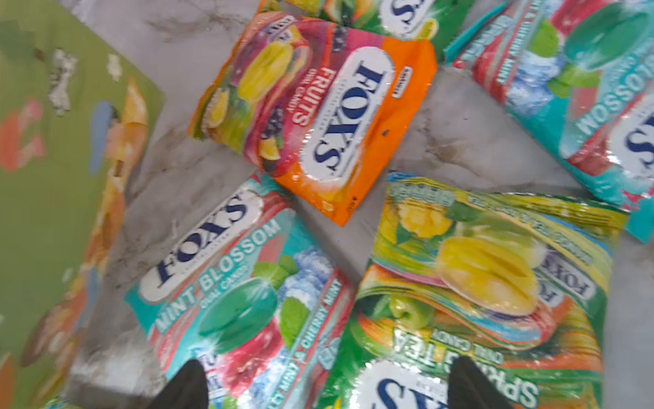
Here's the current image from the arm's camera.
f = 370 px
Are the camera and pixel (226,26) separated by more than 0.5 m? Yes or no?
no
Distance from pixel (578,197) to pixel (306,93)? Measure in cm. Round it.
18 cm
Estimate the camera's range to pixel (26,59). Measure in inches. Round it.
6 in
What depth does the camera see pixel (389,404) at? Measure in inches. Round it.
8 in
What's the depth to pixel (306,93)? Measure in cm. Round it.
26 cm
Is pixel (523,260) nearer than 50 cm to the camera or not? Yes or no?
yes
